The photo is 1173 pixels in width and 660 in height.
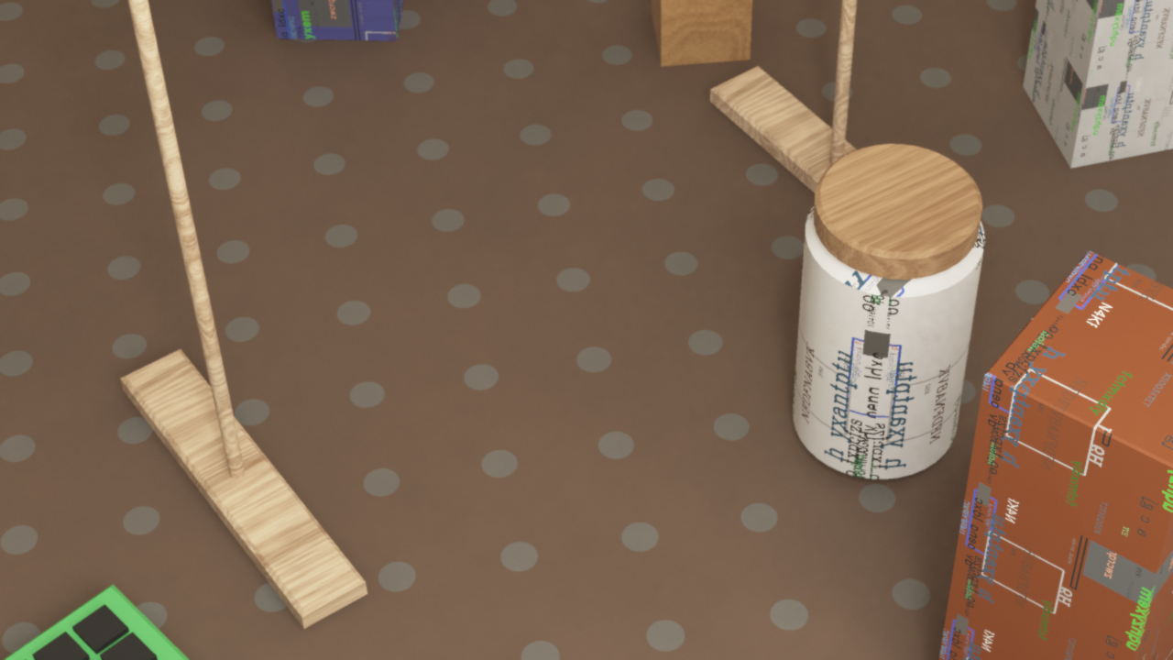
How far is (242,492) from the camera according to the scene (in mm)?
955

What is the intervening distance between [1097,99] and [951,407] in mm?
205

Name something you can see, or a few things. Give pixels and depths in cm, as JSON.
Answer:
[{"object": "jar", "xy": [886, 310], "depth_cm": 88.5}]

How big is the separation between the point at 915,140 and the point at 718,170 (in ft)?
0.327

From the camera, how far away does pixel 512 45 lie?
3.838 feet

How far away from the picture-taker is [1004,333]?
102.4cm

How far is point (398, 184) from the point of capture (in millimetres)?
1100

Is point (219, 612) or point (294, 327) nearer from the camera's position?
point (219, 612)

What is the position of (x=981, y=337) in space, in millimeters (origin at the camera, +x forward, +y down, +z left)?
(1023, 4, -179)

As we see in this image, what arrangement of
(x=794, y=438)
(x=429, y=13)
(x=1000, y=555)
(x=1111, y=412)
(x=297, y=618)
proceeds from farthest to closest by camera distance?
(x=429, y=13) → (x=794, y=438) → (x=297, y=618) → (x=1000, y=555) → (x=1111, y=412)

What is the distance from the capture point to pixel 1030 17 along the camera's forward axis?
117.6 centimetres

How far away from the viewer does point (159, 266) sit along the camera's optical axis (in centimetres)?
106.5

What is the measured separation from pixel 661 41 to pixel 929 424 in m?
0.294

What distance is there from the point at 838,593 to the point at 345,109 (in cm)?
37.8

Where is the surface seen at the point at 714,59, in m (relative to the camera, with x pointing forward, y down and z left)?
(1.156, -0.138, -0.065)

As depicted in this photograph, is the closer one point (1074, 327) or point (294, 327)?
point (1074, 327)

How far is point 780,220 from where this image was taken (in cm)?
107.7

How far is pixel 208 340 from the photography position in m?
0.897
